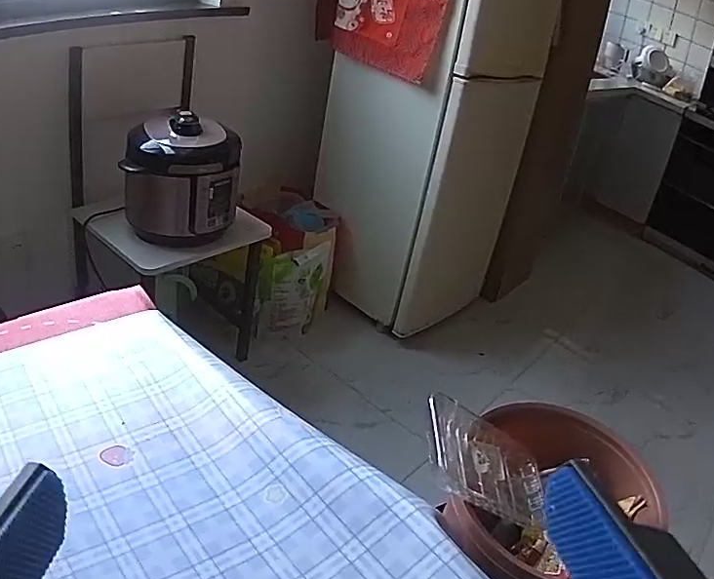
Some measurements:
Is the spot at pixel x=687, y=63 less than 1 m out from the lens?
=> Nope
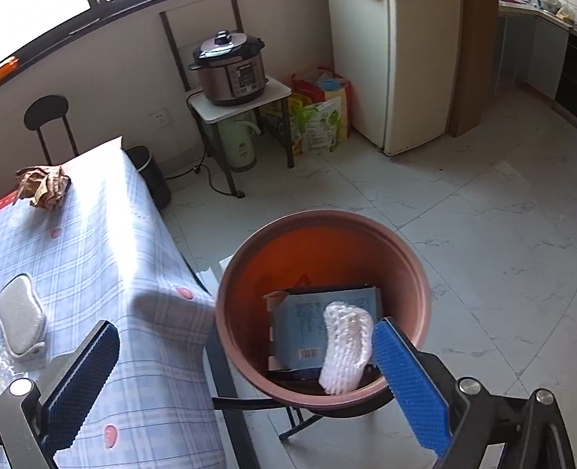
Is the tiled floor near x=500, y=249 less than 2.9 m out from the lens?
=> Yep
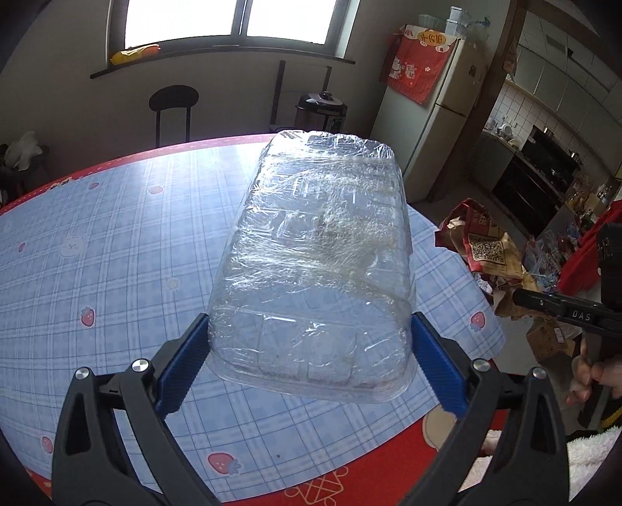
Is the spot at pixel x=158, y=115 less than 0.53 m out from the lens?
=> Nope
